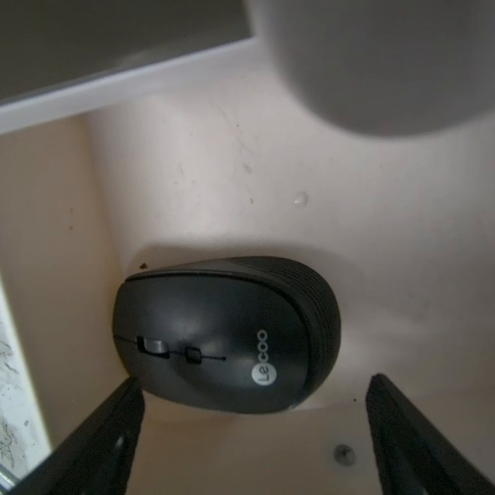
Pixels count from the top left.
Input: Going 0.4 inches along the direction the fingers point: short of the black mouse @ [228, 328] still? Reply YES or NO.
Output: YES
